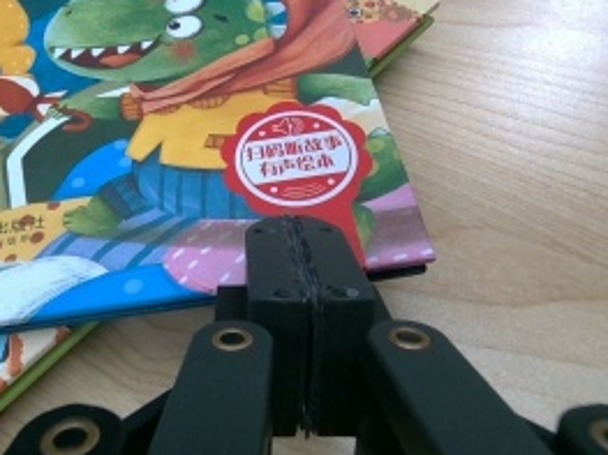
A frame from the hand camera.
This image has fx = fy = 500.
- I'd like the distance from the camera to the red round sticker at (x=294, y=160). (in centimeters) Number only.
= 11.8
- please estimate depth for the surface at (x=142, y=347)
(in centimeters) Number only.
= 12.9
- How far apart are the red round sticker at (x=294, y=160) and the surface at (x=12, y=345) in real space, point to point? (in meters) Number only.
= 0.072
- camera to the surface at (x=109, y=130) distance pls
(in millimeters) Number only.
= 128
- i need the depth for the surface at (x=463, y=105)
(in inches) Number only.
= 6.9
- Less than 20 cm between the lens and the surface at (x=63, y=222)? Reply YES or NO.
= YES
